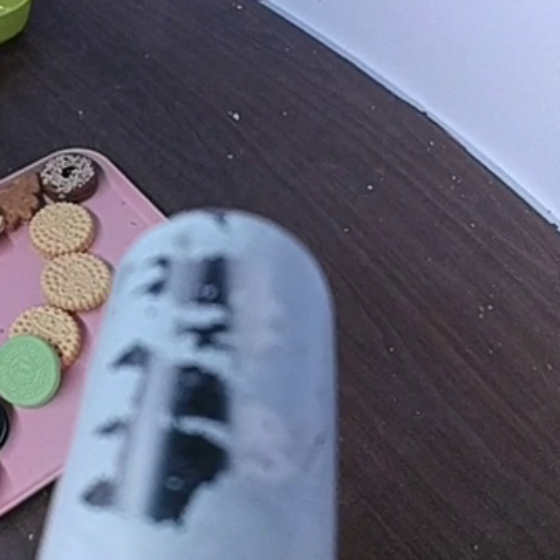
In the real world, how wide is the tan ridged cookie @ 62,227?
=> 1.9 inches.
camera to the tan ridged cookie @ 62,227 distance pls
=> 15.7 inches.
